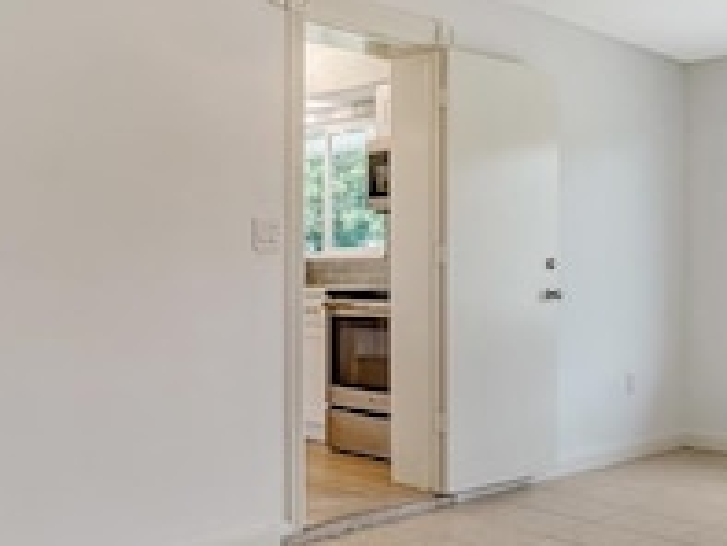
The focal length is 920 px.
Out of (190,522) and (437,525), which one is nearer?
(190,522)

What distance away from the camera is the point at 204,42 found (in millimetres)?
3241

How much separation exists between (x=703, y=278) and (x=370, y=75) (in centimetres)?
244

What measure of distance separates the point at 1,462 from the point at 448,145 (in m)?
2.40

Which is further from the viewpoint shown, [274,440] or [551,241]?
[551,241]

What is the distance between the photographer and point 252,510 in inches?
134

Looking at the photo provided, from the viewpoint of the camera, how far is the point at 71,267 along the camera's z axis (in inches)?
114

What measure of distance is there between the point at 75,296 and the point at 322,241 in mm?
3731

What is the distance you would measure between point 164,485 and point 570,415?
2599 mm

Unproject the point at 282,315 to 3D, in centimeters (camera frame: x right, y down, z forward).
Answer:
(-33, 16, 351)

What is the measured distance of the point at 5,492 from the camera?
8.98ft

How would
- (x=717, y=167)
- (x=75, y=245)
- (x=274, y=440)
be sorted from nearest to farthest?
(x=75, y=245)
(x=274, y=440)
(x=717, y=167)

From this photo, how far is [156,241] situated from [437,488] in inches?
75.0

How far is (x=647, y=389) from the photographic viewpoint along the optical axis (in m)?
5.59

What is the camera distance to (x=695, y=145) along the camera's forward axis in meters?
5.85

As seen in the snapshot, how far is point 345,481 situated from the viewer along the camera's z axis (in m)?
4.52

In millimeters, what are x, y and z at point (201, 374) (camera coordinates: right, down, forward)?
(-594, 362, 3251)

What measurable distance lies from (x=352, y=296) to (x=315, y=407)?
0.93 m

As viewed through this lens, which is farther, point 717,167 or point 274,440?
point 717,167

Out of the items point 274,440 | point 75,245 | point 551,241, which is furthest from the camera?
point 551,241

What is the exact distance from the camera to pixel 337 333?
206 inches

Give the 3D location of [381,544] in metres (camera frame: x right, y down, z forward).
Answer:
(0.06, 1.07, 3.62)

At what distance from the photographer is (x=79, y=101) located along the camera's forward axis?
9.54ft
